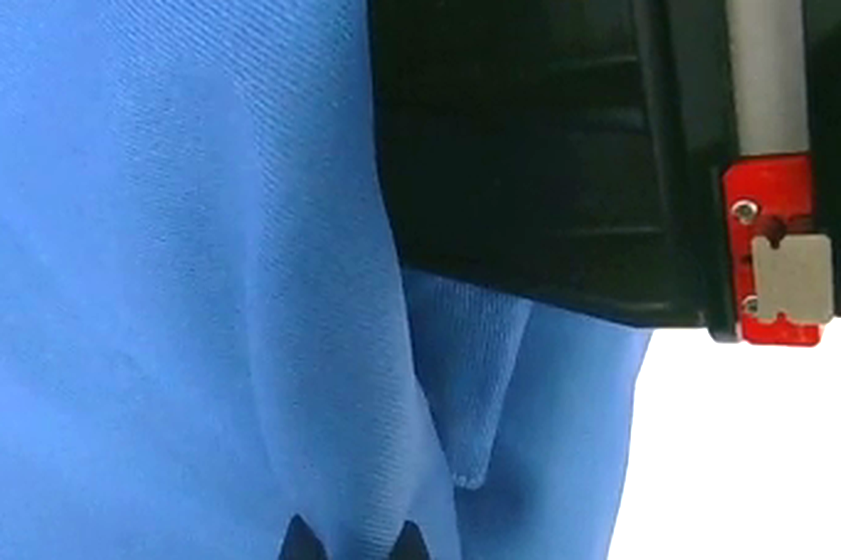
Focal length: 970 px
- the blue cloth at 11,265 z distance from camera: 16 cm
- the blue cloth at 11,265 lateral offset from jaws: 6 cm to the left
